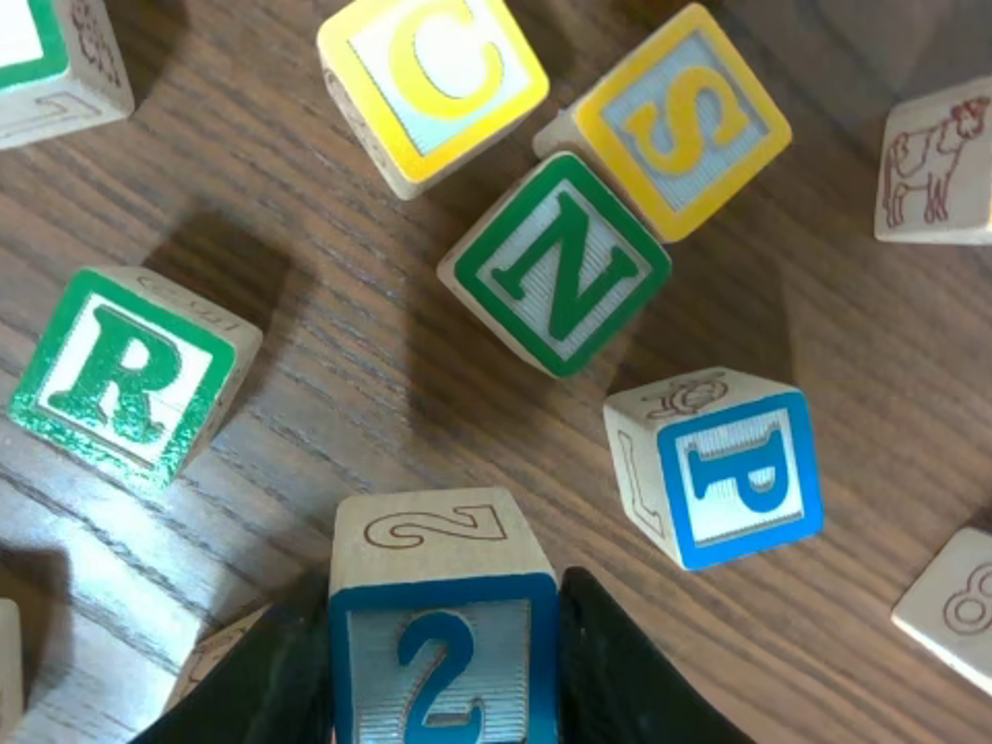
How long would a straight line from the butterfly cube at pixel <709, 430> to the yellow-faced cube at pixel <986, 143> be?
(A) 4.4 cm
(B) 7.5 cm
B
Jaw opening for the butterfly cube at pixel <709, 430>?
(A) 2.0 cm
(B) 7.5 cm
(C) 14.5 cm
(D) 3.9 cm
D
